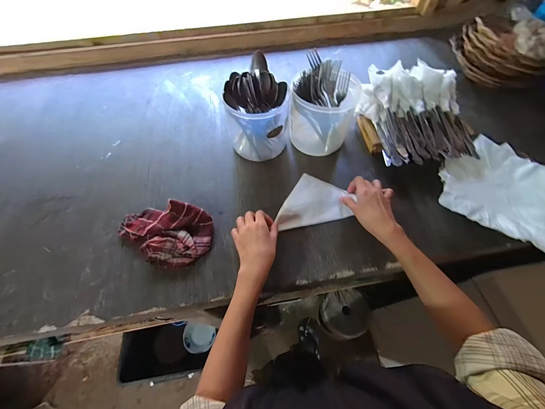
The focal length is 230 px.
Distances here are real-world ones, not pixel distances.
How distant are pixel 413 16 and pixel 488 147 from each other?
0.596 metres

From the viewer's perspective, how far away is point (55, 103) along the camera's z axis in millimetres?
673

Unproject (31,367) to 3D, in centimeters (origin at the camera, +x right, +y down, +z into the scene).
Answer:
(-122.5, 83.0, 116.6)

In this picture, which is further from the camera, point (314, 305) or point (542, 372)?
point (314, 305)

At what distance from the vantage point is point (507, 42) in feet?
2.026

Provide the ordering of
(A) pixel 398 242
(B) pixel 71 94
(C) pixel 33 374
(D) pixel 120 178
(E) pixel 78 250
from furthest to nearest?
1. (C) pixel 33 374
2. (B) pixel 71 94
3. (D) pixel 120 178
4. (E) pixel 78 250
5. (A) pixel 398 242

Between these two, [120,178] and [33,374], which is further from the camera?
[33,374]

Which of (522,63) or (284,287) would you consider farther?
(522,63)

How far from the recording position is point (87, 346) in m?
1.222

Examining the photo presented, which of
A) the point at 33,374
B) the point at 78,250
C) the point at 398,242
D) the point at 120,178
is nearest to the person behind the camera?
the point at 398,242

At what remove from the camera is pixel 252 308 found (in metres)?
0.339

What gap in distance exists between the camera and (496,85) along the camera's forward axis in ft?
2.084

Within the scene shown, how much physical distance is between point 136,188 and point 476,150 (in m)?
0.773

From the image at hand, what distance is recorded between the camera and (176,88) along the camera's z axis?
70.3cm

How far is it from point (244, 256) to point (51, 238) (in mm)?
403

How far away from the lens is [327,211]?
482 millimetres

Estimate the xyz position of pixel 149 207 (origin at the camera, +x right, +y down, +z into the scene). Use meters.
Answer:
(-0.257, 0.006, 0.480)

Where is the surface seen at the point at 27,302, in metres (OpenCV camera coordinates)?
(-0.416, 0.166, 0.390)

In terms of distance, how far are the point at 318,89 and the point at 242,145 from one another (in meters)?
0.214

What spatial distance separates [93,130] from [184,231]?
1.451ft

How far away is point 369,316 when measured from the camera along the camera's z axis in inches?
44.18

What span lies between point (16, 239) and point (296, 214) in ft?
1.815

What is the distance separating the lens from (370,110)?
1.813ft
